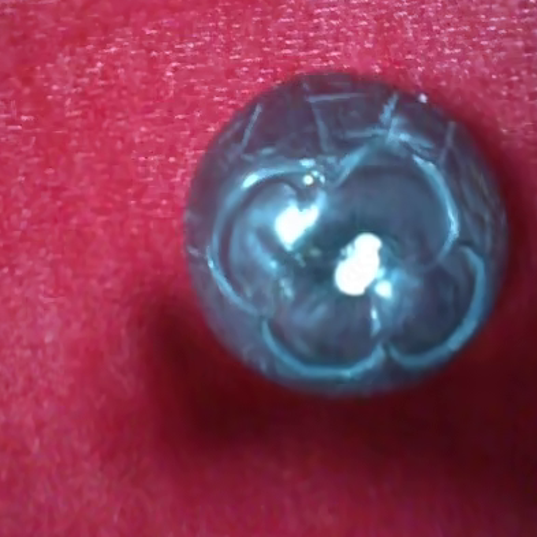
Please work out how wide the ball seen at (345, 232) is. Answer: My estimate is 0.056 meters.
